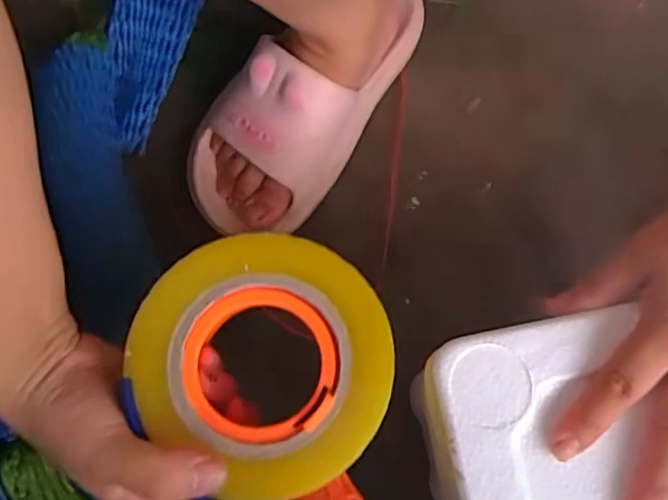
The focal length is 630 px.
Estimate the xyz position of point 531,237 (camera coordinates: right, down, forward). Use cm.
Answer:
(15.6, -1.0, 48.8)

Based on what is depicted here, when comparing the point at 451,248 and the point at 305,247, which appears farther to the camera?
the point at 451,248

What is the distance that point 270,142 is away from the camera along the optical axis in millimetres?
474

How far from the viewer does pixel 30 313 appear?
0.307m

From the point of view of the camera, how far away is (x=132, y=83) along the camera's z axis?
1.756 ft

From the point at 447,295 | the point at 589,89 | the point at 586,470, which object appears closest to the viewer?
the point at 586,470

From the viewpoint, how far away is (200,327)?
1.030ft

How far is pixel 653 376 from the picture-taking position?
0.924 ft

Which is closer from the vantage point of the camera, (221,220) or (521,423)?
(521,423)

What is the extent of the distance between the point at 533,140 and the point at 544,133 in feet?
0.039

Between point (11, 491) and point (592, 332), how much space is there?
378mm

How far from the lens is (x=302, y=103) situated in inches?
18.25

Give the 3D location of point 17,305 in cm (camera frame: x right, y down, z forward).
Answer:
(-14.4, 2.6, 30.2)

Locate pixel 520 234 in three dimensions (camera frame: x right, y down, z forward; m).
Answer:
(0.148, -0.012, 0.491)

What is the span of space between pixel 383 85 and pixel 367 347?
29.0 centimetres

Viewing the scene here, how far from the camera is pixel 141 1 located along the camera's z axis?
0.536 meters

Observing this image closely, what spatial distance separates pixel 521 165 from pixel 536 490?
0.297 meters

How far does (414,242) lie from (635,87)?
24.3 centimetres

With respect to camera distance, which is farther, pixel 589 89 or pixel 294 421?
pixel 589 89

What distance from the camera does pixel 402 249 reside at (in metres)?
0.500

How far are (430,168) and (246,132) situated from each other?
0.153 m

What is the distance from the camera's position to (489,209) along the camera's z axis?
504 millimetres

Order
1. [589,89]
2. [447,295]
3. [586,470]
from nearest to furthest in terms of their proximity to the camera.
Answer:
1. [586,470]
2. [447,295]
3. [589,89]
